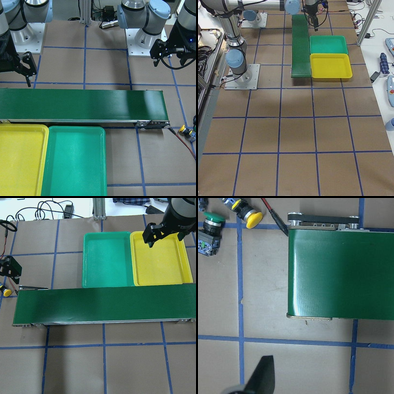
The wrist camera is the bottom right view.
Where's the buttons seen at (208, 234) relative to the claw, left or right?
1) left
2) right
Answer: 1)
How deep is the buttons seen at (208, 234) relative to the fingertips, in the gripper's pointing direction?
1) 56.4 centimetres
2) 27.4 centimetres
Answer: 2)
